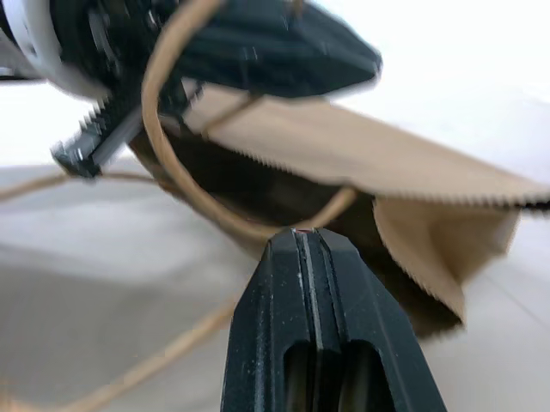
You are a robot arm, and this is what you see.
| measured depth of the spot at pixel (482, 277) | 18 centimetres. |
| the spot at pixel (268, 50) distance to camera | 10 centimetres. |
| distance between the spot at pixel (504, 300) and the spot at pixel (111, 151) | 20 centimetres. |
